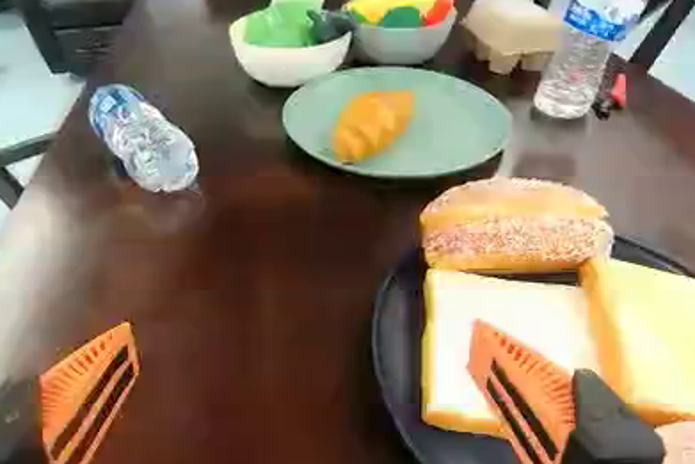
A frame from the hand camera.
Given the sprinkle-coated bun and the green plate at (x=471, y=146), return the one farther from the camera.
the green plate
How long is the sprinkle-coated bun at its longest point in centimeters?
12.6 cm
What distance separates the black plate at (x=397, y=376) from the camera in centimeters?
25.7 cm
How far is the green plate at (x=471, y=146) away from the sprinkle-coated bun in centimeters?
19.7 cm
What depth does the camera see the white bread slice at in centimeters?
27.9 cm
